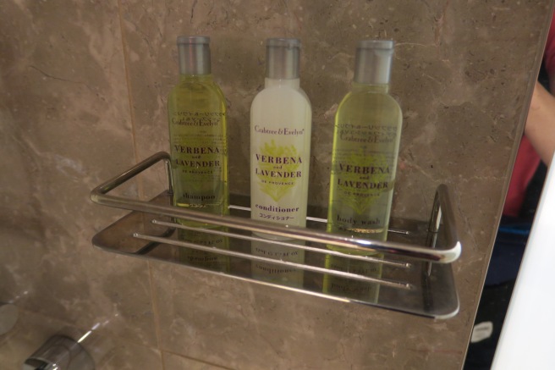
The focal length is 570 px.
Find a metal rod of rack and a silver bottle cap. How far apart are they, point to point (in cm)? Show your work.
Metal rod of rack: pixel (286, 230), depth ~ 36.3 cm
Silver bottle cap: pixel (373, 62), depth ~ 36.3 cm
Difference across the image ~ 12.1 cm
Depth difference = 36.3 - 36.3 = 0.0 cm
Straight-line distance = sqrt(difference across the image**2 + depth difference**2) = sqrt(12.1**2 + 0.0**2) = 12.1 cm
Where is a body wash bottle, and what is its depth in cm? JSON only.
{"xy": [365, 148], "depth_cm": 38.1}
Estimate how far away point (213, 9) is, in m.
0.43
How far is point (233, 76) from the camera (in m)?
0.45
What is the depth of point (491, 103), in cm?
39.7
